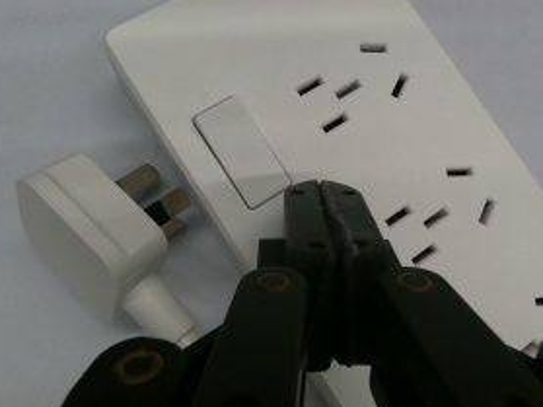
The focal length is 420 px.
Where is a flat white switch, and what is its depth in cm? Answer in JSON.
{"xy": [240, 152], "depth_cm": 11.4}
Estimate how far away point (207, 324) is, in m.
0.13
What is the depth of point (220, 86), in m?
0.12
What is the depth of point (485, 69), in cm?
15.7
